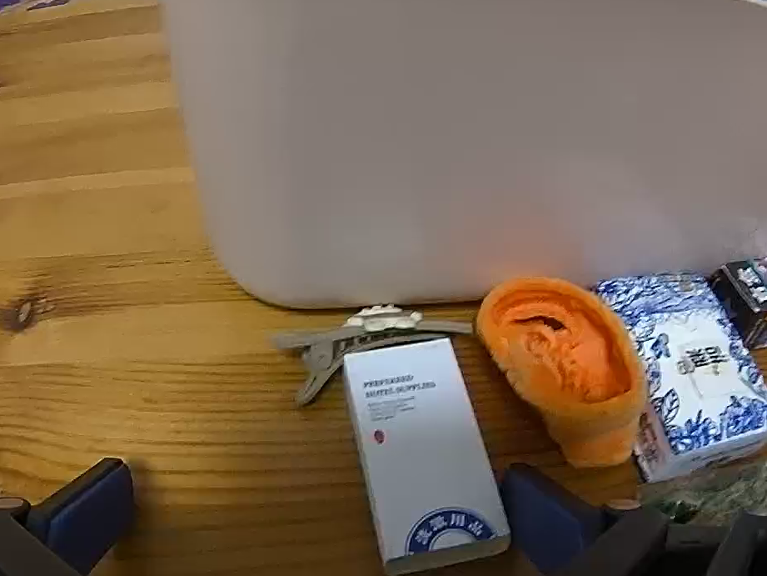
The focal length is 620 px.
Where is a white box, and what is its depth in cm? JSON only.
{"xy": [422, 443], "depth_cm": 15.2}
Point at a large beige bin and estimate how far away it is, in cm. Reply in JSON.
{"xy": [485, 110], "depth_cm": 12.9}
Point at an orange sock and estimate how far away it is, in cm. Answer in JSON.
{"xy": [568, 360], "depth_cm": 16.5}
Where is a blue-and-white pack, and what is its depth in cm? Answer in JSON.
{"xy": [693, 377], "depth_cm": 15.5}
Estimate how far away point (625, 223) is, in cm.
16.4
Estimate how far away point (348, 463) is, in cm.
16.3
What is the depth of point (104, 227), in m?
0.22
